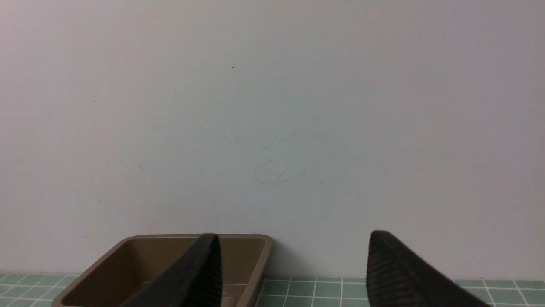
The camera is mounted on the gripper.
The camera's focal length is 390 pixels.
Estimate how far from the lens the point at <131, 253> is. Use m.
about 0.752 m
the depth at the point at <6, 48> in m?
about 0.688 m
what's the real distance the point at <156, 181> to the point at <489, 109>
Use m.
about 0.576 m
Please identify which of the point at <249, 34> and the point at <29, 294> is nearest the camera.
the point at <249, 34>
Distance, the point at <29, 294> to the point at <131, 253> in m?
about 0.220 m
